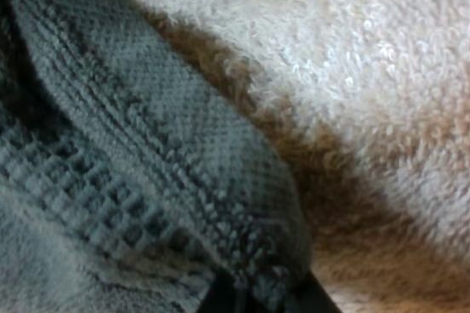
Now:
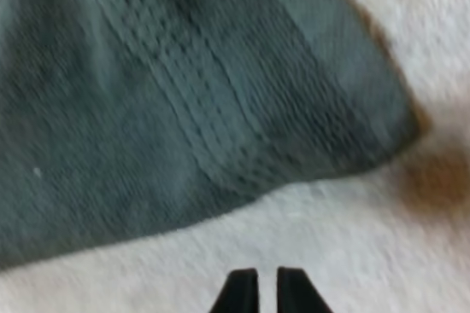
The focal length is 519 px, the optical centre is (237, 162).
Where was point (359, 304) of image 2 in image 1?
out of view
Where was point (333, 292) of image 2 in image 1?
out of view
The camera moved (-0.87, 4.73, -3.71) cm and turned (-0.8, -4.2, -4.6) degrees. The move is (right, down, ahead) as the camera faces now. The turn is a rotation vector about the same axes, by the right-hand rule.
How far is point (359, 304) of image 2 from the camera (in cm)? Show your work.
Match in image 1: out of view, so can't triangulate
Depth by eye ≈ 18.2 cm
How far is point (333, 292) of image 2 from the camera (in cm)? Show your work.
Match in image 1: out of view, so can't triangulate
Depth by eye ≈ 18.7 cm
